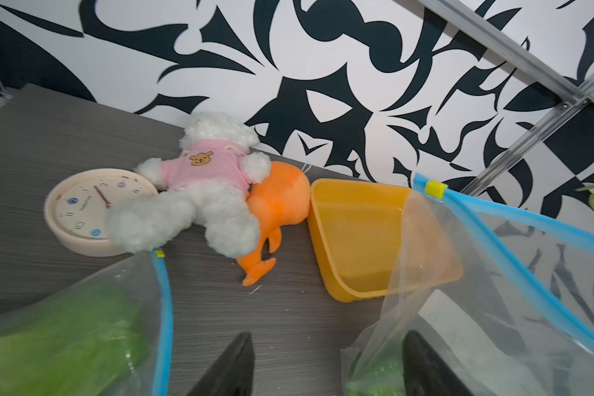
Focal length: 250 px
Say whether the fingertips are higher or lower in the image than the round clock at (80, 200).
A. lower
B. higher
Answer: A. lower
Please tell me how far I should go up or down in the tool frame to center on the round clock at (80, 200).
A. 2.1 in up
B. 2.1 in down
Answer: B. 2.1 in down
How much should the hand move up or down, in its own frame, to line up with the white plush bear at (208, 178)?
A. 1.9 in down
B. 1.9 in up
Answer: A. 1.9 in down
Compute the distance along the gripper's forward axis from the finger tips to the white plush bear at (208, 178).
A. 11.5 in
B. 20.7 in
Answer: A. 11.5 in
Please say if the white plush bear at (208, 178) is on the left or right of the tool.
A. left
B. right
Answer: A. left
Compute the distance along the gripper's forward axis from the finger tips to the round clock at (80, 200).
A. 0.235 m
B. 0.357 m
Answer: A. 0.235 m
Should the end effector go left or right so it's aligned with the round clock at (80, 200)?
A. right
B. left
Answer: B. left
